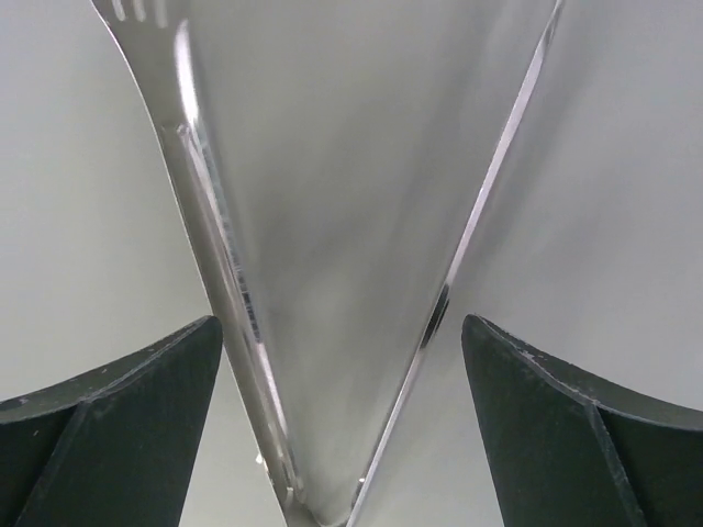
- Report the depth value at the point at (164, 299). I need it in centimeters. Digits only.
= 17.5
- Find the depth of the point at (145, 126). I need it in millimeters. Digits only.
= 158
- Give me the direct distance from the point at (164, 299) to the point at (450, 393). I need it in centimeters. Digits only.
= 12.5
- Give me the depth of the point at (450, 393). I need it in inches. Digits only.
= 7.1
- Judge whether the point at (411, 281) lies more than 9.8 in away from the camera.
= No
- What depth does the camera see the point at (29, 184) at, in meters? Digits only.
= 0.165
